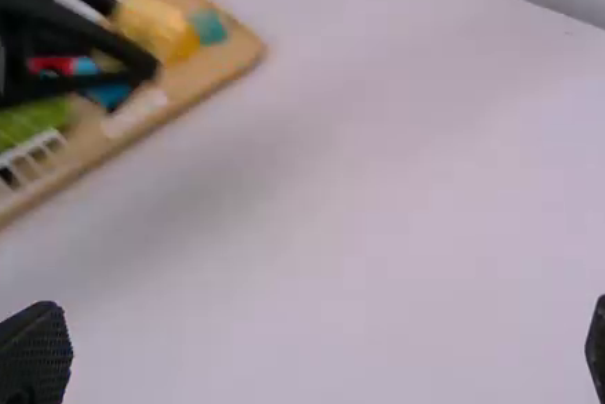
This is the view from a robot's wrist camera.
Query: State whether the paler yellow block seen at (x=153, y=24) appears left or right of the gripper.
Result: Left.
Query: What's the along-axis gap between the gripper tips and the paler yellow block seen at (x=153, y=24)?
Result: 21.0 centimetres.
